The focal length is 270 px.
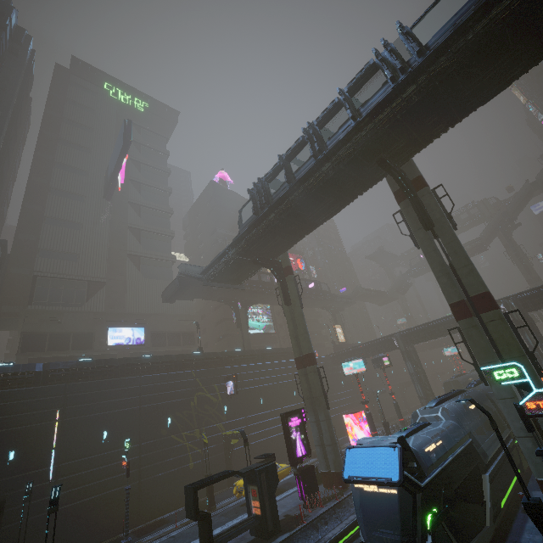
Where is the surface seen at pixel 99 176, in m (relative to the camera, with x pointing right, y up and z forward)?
(-32.93, 18.29, 52.03)

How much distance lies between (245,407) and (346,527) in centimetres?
1916

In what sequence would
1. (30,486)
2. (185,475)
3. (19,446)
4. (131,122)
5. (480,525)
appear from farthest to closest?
(131,122), (185,475), (19,446), (30,486), (480,525)

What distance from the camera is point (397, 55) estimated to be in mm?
15461

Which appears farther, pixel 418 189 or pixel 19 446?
pixel 19 446

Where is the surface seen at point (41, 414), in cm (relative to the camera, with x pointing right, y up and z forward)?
(-1850, -1153, 2189)

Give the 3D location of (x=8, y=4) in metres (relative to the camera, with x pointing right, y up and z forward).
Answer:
(-49.36, 50.15, 51.03)

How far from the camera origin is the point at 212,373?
3253 centimetres

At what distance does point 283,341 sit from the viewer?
189ft

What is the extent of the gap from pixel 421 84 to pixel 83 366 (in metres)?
33.8

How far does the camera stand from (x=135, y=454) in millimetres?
24516

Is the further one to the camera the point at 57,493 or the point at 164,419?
the point at 164,419

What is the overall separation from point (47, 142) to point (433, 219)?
66.3m

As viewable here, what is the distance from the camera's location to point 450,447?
13844mm

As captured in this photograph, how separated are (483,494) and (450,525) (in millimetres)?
3413

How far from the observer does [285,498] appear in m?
21.5

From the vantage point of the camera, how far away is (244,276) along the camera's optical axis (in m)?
30.8

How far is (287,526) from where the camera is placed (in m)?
16.8

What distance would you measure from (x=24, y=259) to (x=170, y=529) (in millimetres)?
42040

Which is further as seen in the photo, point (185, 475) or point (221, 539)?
point (185, 475)

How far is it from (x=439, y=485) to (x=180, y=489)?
81.0ft

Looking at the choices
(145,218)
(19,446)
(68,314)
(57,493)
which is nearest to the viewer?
(57,493)

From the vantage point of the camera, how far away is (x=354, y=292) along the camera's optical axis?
216 ft
